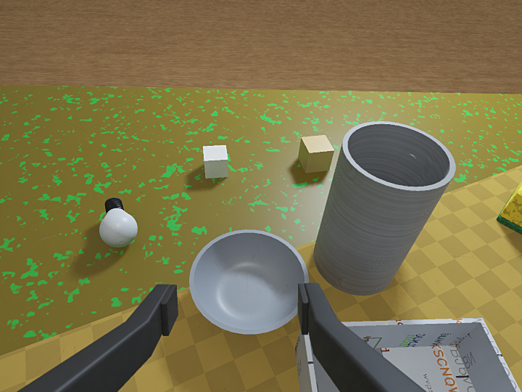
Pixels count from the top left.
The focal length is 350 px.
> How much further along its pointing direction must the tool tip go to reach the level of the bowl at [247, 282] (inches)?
about 4.7 inches
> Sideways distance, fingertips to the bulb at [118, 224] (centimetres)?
left 10.0 centimetres
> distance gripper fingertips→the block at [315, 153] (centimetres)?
about 23.3 centimetres
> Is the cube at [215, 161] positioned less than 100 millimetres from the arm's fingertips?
no
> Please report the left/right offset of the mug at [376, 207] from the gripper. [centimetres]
right 7.4 centimetres
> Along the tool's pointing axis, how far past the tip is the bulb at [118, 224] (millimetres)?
about 132 millimetres
